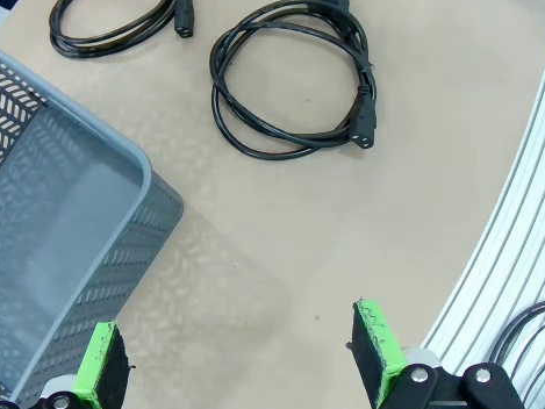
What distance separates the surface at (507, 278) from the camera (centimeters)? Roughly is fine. It's roughly 49 centimeters from the lens.
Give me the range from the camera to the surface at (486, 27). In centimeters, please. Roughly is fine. Roughly 39 centimeters from the viewpoint.
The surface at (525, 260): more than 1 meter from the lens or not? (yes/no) No.
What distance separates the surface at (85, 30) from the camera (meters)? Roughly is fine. It's about 0.41 meters away.
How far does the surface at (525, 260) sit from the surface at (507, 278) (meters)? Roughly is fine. Straight line: 0.04 meters.
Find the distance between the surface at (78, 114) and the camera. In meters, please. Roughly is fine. Somewhere near 0.26 meters.
